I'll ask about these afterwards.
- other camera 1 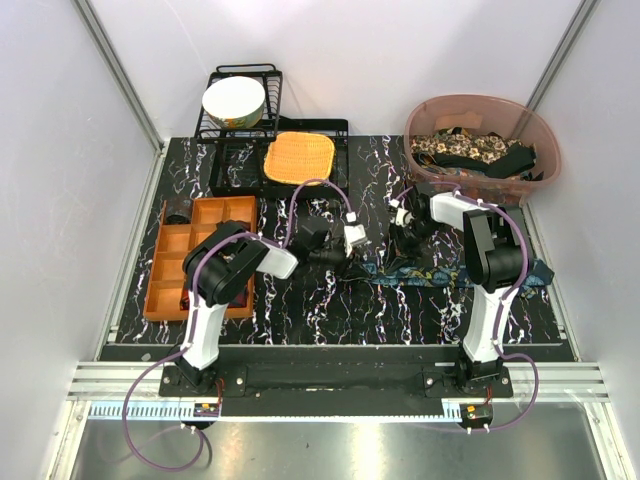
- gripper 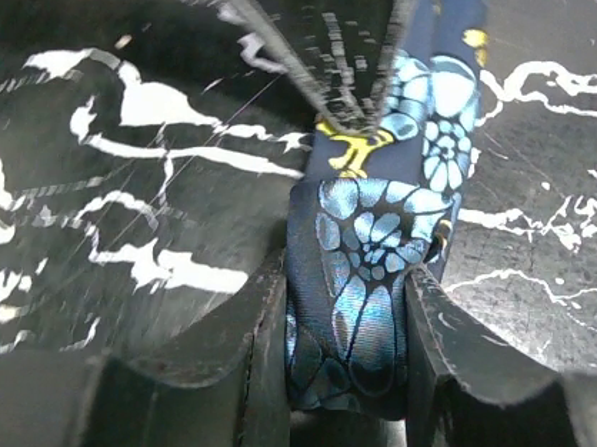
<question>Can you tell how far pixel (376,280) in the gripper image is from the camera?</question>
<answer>12.0 cm</answer>
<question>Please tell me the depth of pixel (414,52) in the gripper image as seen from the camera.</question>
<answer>16.9 cm</answer>
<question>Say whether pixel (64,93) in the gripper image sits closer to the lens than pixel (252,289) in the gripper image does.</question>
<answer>nope</answer>
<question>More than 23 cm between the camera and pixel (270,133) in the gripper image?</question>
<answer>nope</answer>
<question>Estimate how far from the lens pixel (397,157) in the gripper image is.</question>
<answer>16.2 cm</answer>
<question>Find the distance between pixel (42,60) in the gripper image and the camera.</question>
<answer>16.6 cm</answer>
